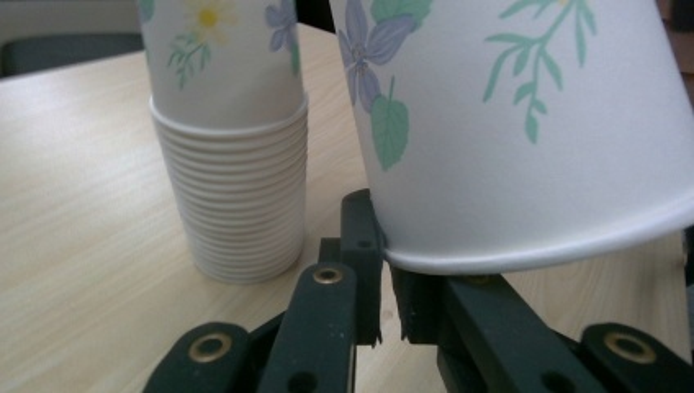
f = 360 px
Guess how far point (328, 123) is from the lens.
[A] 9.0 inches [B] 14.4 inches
B
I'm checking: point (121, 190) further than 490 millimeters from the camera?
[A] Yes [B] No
B
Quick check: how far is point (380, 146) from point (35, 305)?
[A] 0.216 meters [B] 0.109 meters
A
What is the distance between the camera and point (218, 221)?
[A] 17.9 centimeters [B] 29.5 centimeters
A
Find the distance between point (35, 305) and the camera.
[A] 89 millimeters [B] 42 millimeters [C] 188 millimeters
C
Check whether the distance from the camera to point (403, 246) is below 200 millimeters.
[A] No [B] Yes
B
